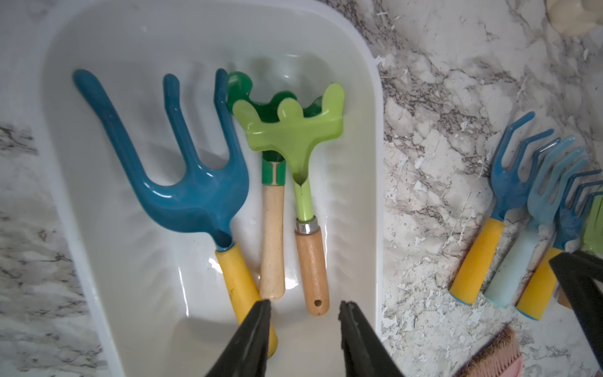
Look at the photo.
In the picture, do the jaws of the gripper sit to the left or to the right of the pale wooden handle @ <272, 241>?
right
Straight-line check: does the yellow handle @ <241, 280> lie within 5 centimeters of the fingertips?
no
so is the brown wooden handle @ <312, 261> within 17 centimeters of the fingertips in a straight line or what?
yes
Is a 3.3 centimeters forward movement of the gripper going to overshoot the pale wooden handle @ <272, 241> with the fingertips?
no
